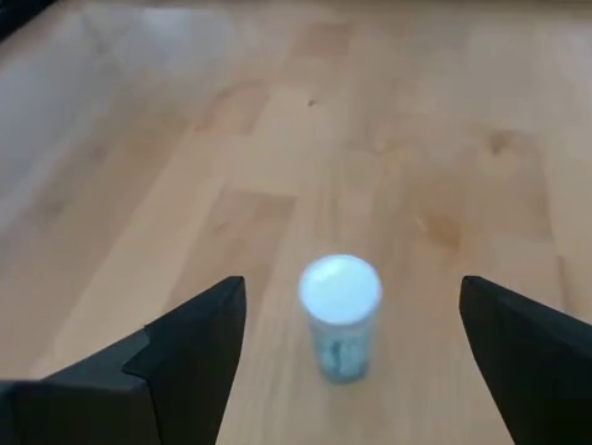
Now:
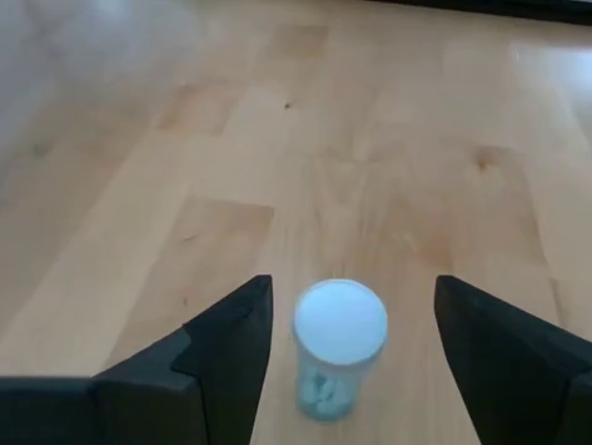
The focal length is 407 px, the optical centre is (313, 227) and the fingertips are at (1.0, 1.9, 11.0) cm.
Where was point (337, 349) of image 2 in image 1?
[336, 310]
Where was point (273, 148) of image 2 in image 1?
[298, 143]
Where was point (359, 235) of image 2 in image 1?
[373, 219]
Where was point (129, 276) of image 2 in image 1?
[170, 261]
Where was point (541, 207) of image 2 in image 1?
[554, 188]
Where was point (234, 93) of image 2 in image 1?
[265, 93]
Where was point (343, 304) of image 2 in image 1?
[341, 273]
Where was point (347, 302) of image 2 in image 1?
[344, 272]
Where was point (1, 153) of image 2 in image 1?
[66, 158]
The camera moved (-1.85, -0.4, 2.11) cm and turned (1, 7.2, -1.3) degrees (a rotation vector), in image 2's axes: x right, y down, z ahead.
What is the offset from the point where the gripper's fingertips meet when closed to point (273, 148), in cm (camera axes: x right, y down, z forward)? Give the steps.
Same point in image 1: (298, 143)
Lens distortion: small
Without the rotation = (298, 143) rotated by (-1, -7.2, 1.3) degrees = (248, 148)
Shift in x = 248 - 273 = -25 px
Pixels from centre = 248 - 313 = -65 px
Depth = (focal length · move right - pixels from centre · move ahead) / shift = (407 · (-1.85) - (-65) · 2.11) / (-25) = (-752.95 - (-137.15)) / (-25) = -615.8 / (-25) = 24.6 cm
Right of the camera = (x - centre x) · depth / focal length = (273 - 313) · 24.6 / 407 = -2.4 cm
Down from the camera = (y - centre y) · depth / focal length = (148 - 227) · 24.6 / 407 = -4.8 cm
From the fingertips = (right, down, depth) - fingertips = (-2.4, -4.8, 24.6) - (1.0, 1.9, 11.0) = (-3.4, -6.7, 13.6) cm
Would closing now pinch that exact spot? no
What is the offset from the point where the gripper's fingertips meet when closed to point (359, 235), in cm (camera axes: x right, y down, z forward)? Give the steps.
Same point in image 1: (373, 219)
Lens distortion: small
Without the rotation = (373, 219) rotated by (-1, -7.2, 1.3) degrees = (322, 227)
Shift in x = 322 - 359 = -37 px
Pixels from centre = 322 - 313 = 9 px
Depth = (focal length · move right - pixels from centre · move ahead) / shift = (407 · (-1.85) - 9 · 2.11) / (-37) = (-752.95 - 18.99) / (-37) = -771.94 / (-37) = 20.9 cm
Right of the camera = (x - centre x) · depth / focal length = (359 - 313) · 20.9 / 407 = 2.4 cm
Down from the camera = (y - centre y) · depth / focal length = (235 - 227) · 20.9 / 407 = 0.4 cm
From the fingertips = (right, down, depth) - fingertips = (2.4, 0.4, 20.9) - (1.0, 1.9, 11.0) = (1.4, -1.5, 9.9) cm
Would closing now pinch that exact spot? no
